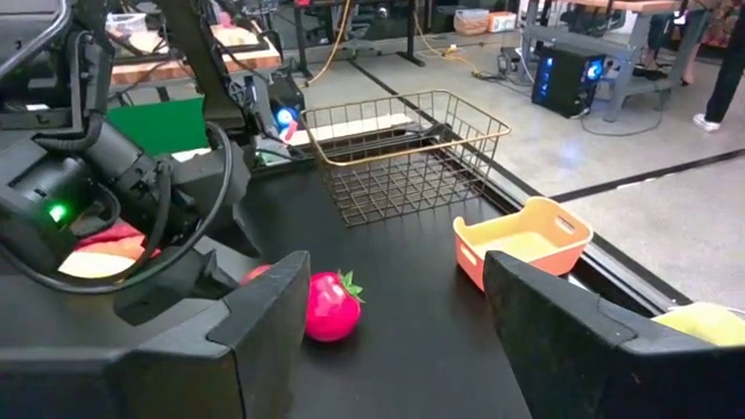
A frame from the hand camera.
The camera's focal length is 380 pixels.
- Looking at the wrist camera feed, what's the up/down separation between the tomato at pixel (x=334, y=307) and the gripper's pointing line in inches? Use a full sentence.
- In the eye-in-hand camera, the up/down gap between the gripper's aim and the tomato at pixel (x=334, y=307) is 6.5 in down.
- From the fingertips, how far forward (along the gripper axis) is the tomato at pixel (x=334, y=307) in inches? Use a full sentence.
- To be level with the tomato at pixel (x=334, y=307), the gripper must still advance 8.5 in.
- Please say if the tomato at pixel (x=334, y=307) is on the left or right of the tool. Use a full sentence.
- In this image, the tomato at pixel (x=334, y=307) sits on the gripper's left.
